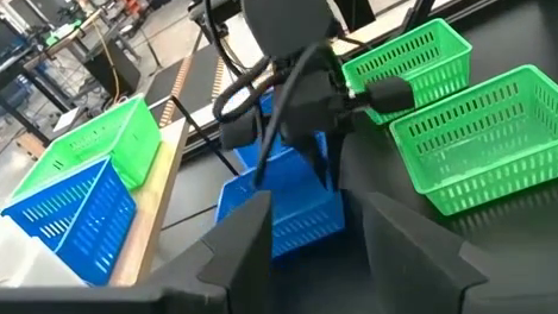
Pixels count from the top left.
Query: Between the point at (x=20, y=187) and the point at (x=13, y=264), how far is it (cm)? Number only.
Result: 25.6
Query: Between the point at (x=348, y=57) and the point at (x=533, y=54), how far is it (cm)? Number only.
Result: 29.3
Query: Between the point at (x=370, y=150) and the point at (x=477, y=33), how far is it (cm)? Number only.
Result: 26.4
